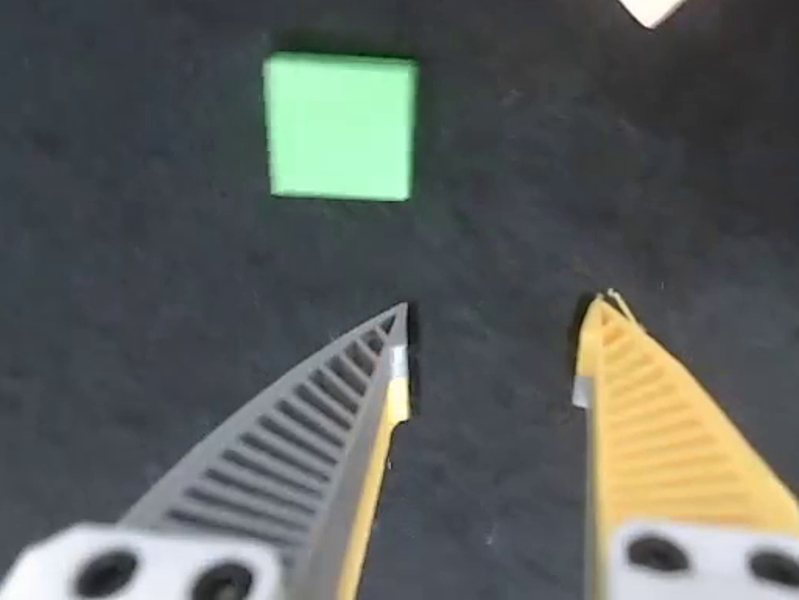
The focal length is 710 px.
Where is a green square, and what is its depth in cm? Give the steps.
Pixel: (341, 128)
Edge pixels: (265, 123), (413, 130)
Apparent span = √((413 − 265)² + (130 − 123)²) = 148 px
Physical span ≈ 3.7 cm
Depth = focal length × physical span ÷ apparent span = 710 × 3.7 ÷ 148 = 17.8 cm
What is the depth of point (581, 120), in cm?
18.5
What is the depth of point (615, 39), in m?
0.176
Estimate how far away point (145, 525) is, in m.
0.078
